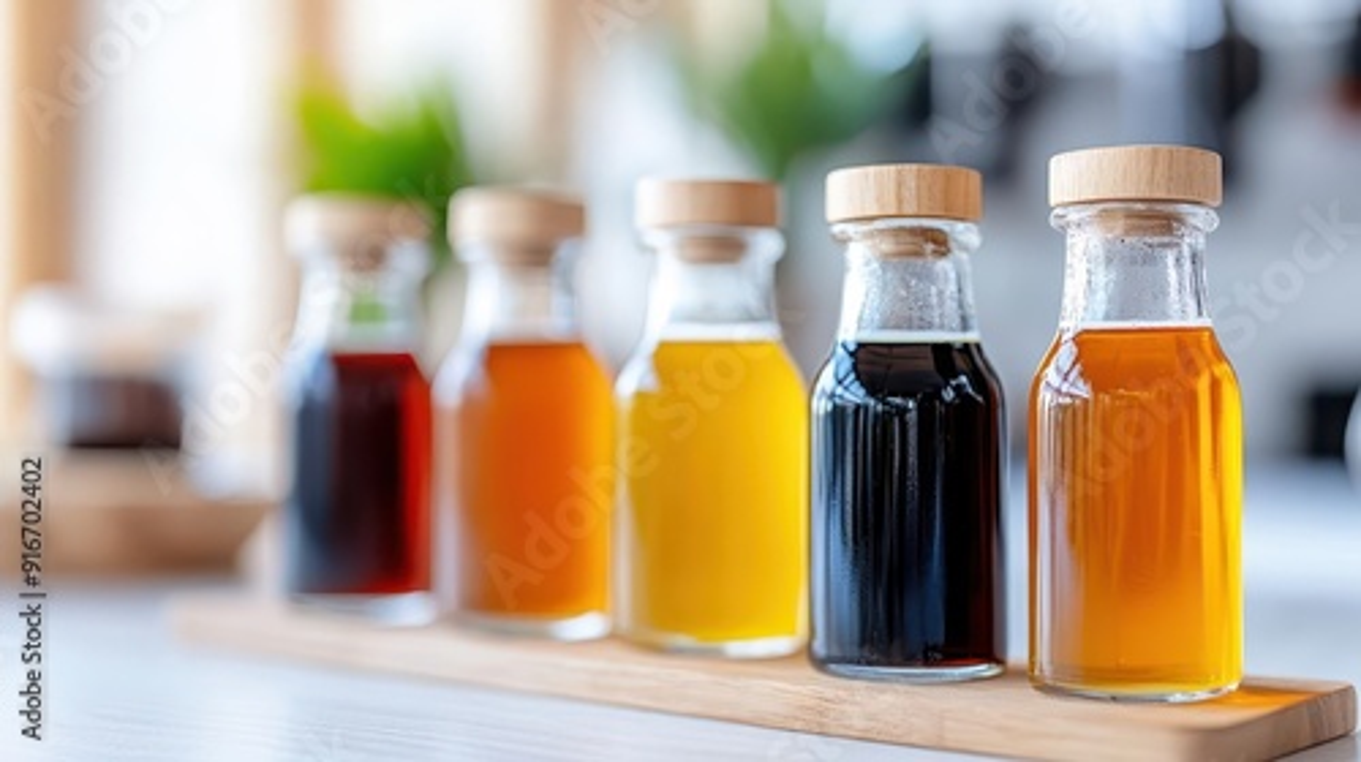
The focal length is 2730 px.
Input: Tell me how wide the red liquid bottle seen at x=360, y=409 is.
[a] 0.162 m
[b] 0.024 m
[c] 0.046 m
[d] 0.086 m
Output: [c] 0.046 m
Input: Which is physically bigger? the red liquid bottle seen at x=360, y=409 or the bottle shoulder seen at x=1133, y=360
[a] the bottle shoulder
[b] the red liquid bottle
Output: [b] the red liquid bottle
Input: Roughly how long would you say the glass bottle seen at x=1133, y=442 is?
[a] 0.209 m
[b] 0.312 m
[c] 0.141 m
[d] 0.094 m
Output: [c] 0.141 m
